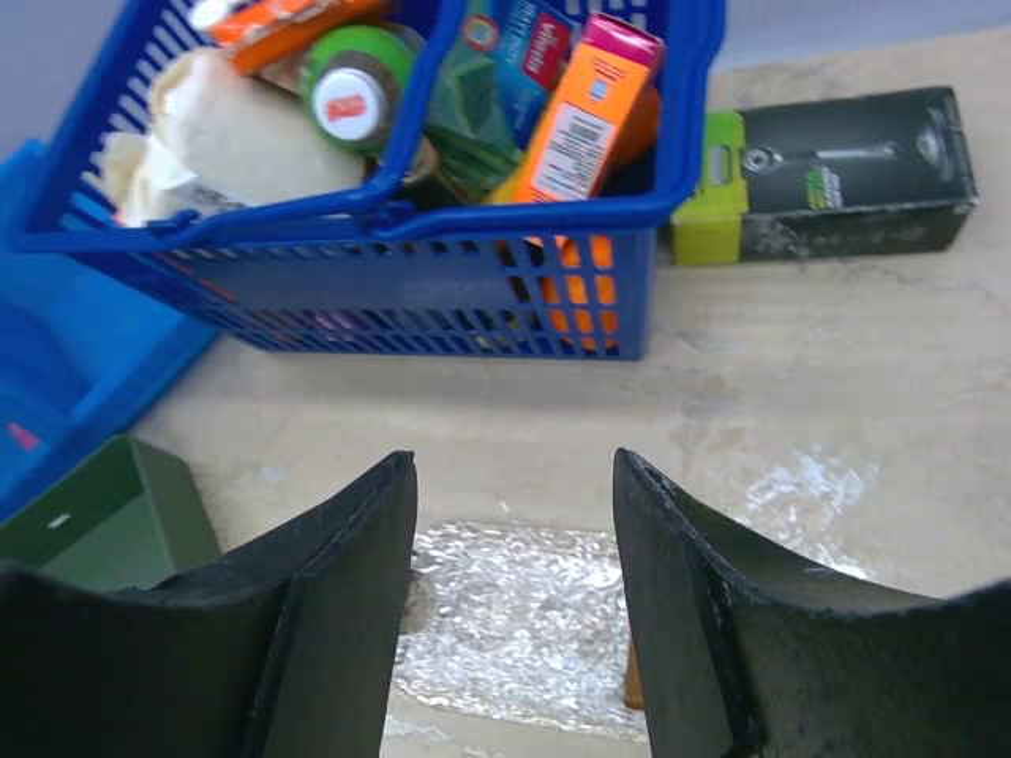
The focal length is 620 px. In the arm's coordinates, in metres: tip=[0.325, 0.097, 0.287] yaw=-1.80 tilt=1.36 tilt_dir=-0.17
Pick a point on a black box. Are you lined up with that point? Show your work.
Black box: at (838, 176)
Where the gripper would land if it went straight down: (634, 609)
Error right in the picture ≈ 0.162 m
Error up in the picture ≈ 0.253 m
Picture right, in the arm's axes = (cos(yaw), sin(yaw)) = (cos(-1.80), sin(-1.80)) = (-0.227, -0.974)
Picture up, in the arm's axes = (-sin(yaw), cos(yaw)) = (0.974, -0.227)
Move = error right × picture right + error up × picture up = 0.162 × (-0.227, -0.974) + 0.253 × (0.974, -0.227) = (0.210, -0.215) m
Target = tip + move = (0.325, 0.097) + (0.210, -0.215) = (0.535, -0.118) m
Length of the move = √(0.210² + (-0.215)²) = 0.301 m
Lined up (within 0.02 m)? 0.301 ≥ 0.02, so no
